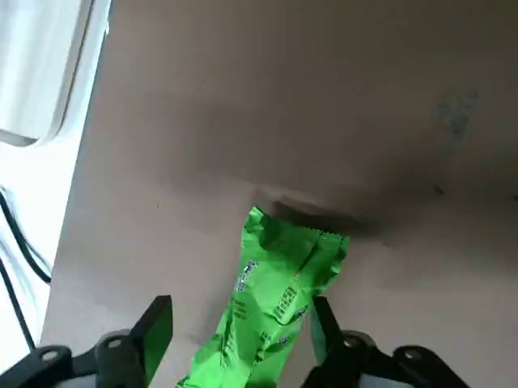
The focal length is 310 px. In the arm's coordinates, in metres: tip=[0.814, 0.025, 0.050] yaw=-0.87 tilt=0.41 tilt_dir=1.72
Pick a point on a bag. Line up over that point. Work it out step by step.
Bag: at (279, 297)
Spot straight below the gripper: (244, 304)
Offset right in the picture ≈ 0.017 m
Offset up in the picture ≈ 0.004 m
Picture right, in the arm's axes = (cos(yaw), sin(yaw)) = (cos(-0.87), sin(-0.87)) = (0.645, -0.764)
Picture up, in the arm's axes = (-sin(yaw), cos(yaw)) = (0.764, 0.645)
Move = offset right × picture right + offset up × picture up = 0.017 × (0.645, -0.764) + 0.004 × (0.764, 0.645) = (0.014, -0.010) m
New position = tip + move = (0.814, 0.025) + (0.014, -0.010) = (0.828, 0.015) m
Length of the move = √(0.014² + (-0.010)²) = 0.017 m
Lined up before moving (within 0.02 m)? 0.017 < 0.02, so yes
